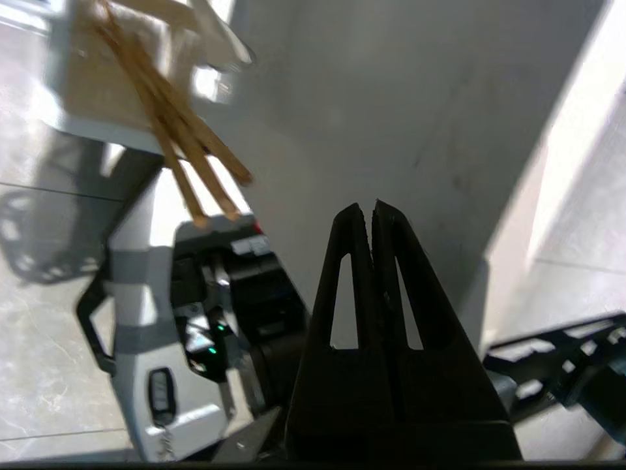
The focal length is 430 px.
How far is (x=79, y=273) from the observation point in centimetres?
85.2

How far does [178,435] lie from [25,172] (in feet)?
1.723

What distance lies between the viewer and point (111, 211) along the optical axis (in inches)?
32.58

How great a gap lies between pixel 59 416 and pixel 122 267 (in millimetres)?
565

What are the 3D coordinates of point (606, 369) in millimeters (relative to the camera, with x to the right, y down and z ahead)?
(355, 162, 489)

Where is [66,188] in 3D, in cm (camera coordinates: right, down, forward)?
(-44.4, -8.5, 78.4)

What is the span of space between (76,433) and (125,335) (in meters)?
0.514

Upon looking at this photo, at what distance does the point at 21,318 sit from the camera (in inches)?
33.08

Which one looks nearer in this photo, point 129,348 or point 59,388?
point 129,348

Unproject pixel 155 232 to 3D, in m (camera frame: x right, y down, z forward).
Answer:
(-0.227, -0.005, 0.623)

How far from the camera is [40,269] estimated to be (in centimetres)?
82.1

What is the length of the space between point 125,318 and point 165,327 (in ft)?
0.197

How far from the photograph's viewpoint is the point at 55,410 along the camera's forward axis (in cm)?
94.9

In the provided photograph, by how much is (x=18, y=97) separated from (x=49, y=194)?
0.166 meters

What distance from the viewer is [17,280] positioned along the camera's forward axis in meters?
0.812

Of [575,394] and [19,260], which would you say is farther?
[19,260]

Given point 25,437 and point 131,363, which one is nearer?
point 131,363

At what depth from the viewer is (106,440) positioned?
1.037 m

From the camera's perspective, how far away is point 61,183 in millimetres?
779

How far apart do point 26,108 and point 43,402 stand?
617mm

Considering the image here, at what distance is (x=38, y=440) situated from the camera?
96.3cm
